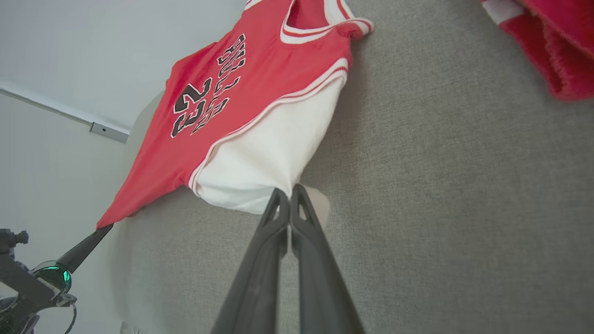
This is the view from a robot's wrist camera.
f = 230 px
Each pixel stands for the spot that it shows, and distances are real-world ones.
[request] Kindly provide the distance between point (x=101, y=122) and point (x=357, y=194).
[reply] 118.3 cm
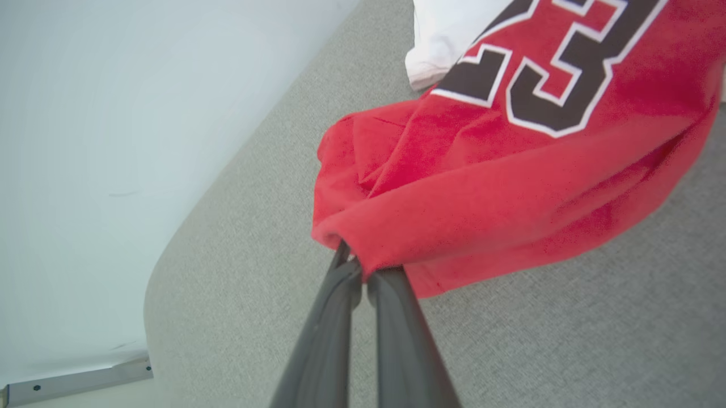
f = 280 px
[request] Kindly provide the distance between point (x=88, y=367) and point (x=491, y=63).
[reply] 97.5 cm
